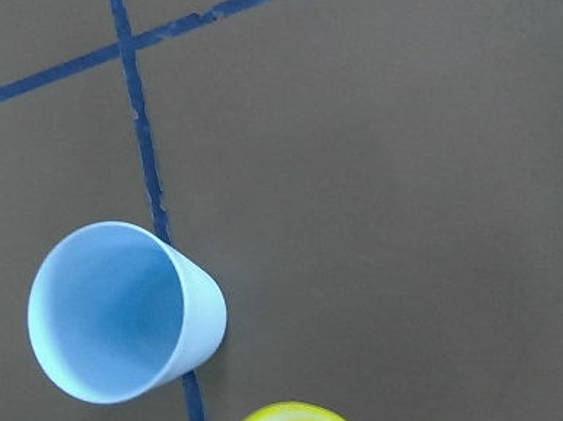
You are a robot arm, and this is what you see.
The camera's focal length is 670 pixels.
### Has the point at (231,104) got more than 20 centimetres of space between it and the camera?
yes

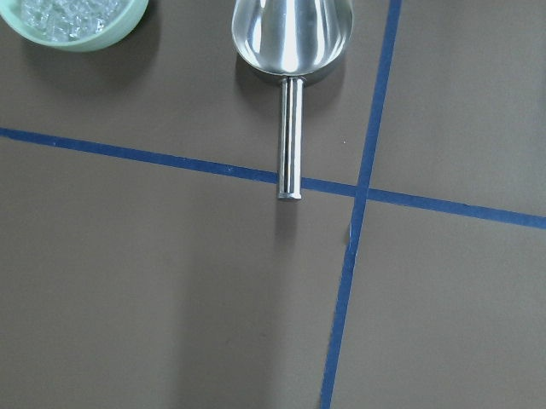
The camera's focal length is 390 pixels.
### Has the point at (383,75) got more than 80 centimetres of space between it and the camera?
no

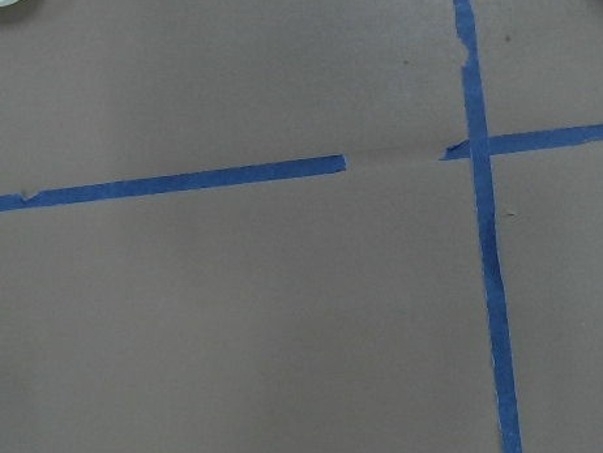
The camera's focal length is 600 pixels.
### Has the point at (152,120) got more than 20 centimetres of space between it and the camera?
yes

